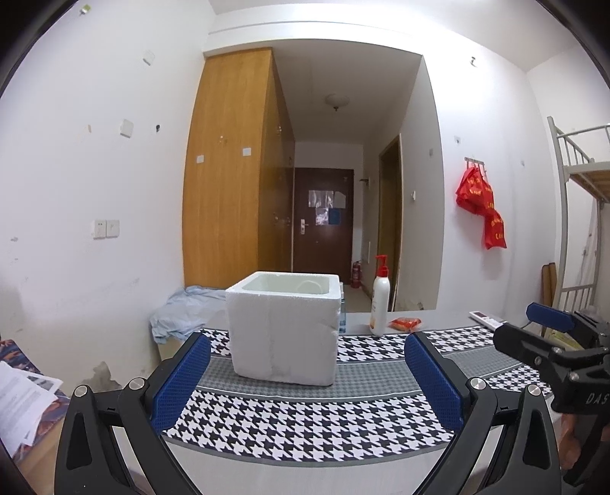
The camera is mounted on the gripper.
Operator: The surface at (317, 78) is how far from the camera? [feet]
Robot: About 6.0ft
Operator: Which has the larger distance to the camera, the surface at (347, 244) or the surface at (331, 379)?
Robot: The surface at (347, 244)
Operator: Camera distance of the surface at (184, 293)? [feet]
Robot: About 5.0ft
